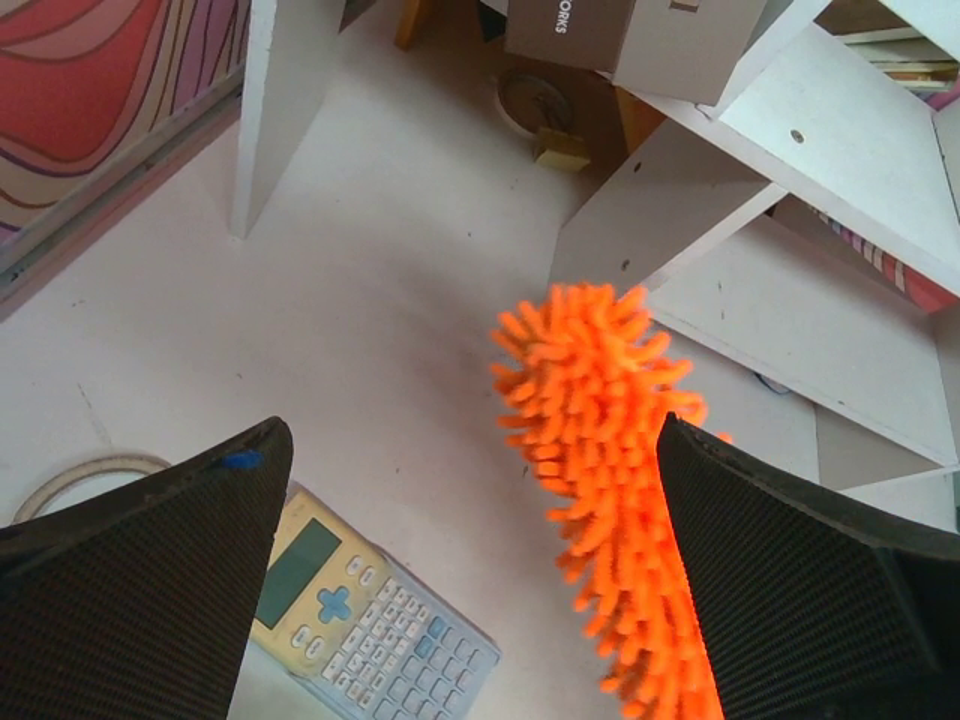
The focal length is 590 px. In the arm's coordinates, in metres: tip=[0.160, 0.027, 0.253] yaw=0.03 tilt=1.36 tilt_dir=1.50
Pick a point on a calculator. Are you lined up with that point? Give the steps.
Calculator: at (362, 633)
Going straight down, the gripper lands at: (310, 552)
Offset right in the image ≈ 0.034 m
Offset up in the image ≈ -0.042 m
Image right, in the arm's axes = (cos(yaw), sin(yaw)) = (cos(0.03), sin(0.03)) = (1.000, 0.030)
Image up, in the arm's axes = (-sin(yaw), cos(yaw)) = (-0.030, 1.000)
Move = offset right × image right + offset up × image up = 0.034 × (1.000, 0.030) + (-0.042) × (-0.030, 1.000) = (0.035, -0.041) m
Goal = tip + move = (0.160, 0.027) + (0.035, -0.041) = (0.195, -0.014) m
Distance to move = √(0.035² + (-0.041)²) = 0.054 m
Lined up (within 0.02 m)? 0.054 ≥ 0.02, so no
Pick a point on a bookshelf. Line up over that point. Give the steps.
Bookshelf: at (807, 123)
Going straight down, the gripper lands at: (310, 552)
Offset right in the image ≈ 0.181 m
Offset up in the image ≈ 0.186 m
Image right, in the arm's axes = (cos(yaw), sin(yaw)) = (cos(0.03), sin(0.03)) = (1.000, 0.030)
Image up, in the arm's axes = (-sin(yaw), cos(yaw)) = (-0.030, 1.000)
Move = offset right × image right + offset up × image up = 0.181 × (1.000, 0.030) + 0.186 × (-0.030, 1.000) = (0.175, 0.191) m
Goal = tip + move = (0.160, 0.027) + (0.175, 0.191) = (0.335, 0.218) m
Distance to move = √(0.175² + 0.191²) = 0.259 m
Lined up before moving (within 0.02 m)? 0.259 ≥ 0.02, so no
